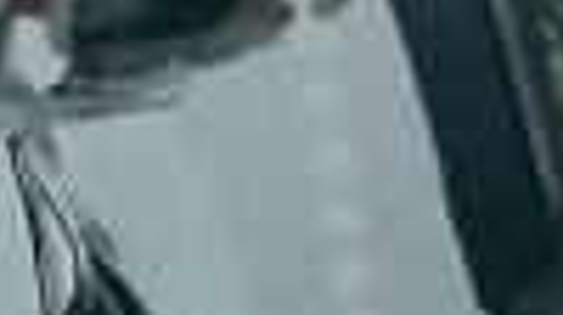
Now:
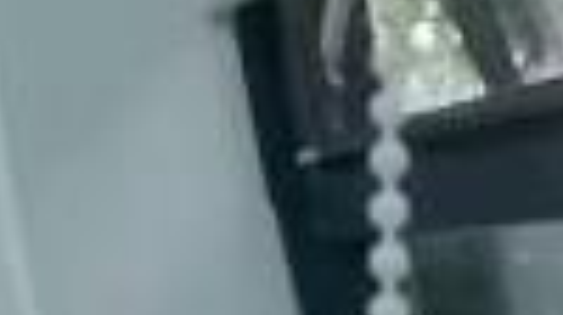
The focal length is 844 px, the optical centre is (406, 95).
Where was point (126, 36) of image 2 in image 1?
out of view
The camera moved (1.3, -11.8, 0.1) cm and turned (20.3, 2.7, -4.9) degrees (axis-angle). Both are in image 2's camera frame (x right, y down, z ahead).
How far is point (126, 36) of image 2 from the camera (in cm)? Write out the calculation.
In image 1: out of view, so can't triangulate
Depth ≈ 74.9 cm
